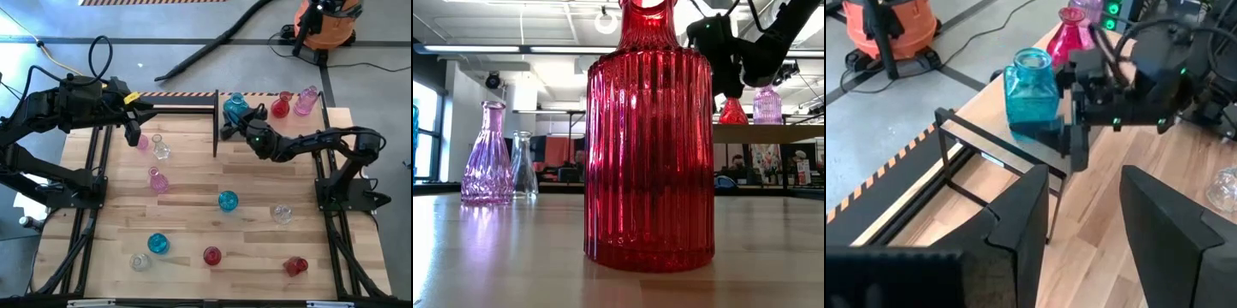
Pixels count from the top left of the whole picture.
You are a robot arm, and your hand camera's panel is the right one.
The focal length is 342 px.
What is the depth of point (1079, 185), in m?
0.620
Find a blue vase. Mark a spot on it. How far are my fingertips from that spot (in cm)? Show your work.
Where the fingertips would meet: at (1090, 181), depth ≈ 11.0 cm
Blue vase: at (1032, 88), depth ≈ 42.2 cm
Ahead = object depth − fingertip depth = 42.2 − 11.0 = 31.2 cm
Right of the fingertips ≈ -4.2 cm
Down from the fingertips ≈ -6.0 cm
Total distance = √(ahead² + right² + down²) = √(31.2² + (-4.2)² + (-6.0)²) = 32.0 cm
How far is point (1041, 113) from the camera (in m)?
0.428
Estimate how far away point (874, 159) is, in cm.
159.5
